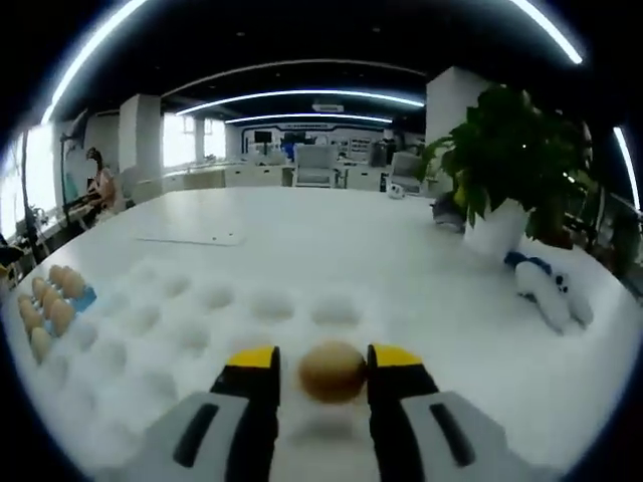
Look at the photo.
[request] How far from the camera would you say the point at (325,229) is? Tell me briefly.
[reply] The point at (325,229) sits about 0.42 meters away.
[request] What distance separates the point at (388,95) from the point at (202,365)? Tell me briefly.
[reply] approx 5.28 meters
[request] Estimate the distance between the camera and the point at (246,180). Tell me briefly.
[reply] About 2.37 meters from the camera.
